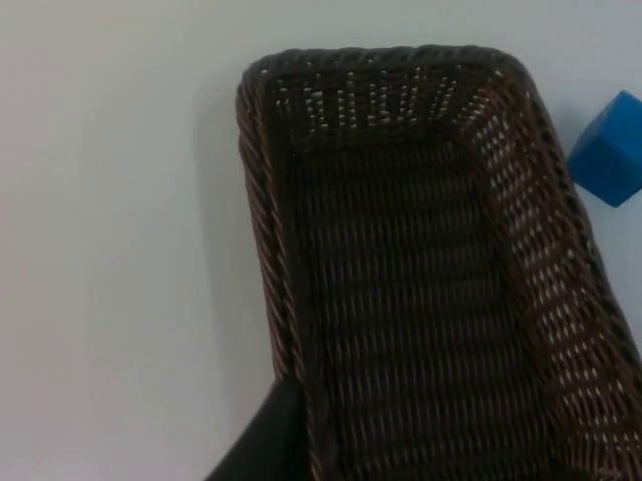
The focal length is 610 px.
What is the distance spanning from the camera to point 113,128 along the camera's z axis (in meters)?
0.41

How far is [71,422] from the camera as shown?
1.080 ft

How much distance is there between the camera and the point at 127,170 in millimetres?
396

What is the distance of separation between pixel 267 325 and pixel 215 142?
0.435 ft

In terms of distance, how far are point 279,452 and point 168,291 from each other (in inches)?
10.38

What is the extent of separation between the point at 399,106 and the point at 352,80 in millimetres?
45

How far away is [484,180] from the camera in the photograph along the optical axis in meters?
0.42

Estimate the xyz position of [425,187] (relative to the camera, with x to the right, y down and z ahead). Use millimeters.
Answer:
(69, -44, 424)

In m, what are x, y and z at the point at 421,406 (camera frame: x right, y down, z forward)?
(0.057, 0.091, 0.363)

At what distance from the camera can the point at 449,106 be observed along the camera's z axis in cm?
42.2

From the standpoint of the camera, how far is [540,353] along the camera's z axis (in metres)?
0.38

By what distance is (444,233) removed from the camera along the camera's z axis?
41.2 centimetres

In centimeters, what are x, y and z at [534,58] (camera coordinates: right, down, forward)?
(16.8, -15.6, 50.0)

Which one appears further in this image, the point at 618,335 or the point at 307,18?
the point at 307,18

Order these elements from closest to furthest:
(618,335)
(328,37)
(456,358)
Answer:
(618,335)
(456,358)
(328,37)

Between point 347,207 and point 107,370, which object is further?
point 347,207

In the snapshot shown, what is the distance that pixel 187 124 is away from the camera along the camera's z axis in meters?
0.42

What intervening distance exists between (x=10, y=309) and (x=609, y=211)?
1.311 ft

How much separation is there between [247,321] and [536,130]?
0.21 meters

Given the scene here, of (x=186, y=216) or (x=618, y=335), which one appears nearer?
(x=618, y=335)

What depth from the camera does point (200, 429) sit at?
0.34m

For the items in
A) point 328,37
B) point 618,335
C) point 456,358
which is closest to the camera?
point 618,335

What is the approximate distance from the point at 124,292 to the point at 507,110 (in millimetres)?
266
